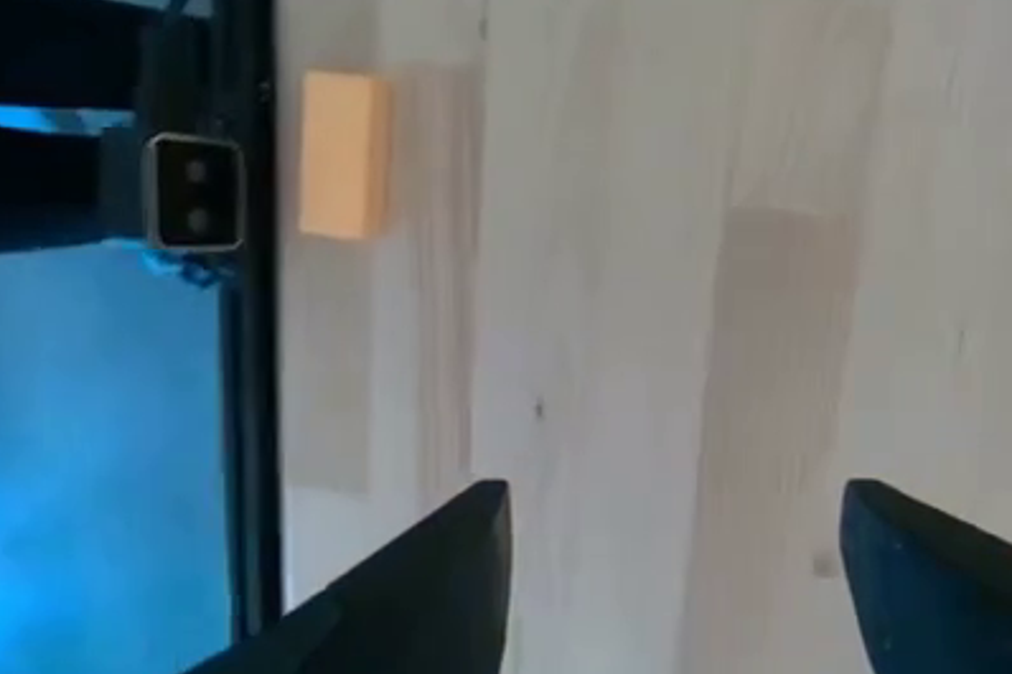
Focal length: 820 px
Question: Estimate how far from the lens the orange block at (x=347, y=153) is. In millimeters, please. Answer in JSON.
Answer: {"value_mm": 325}

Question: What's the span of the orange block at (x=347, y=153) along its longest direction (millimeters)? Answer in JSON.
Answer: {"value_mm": 65}

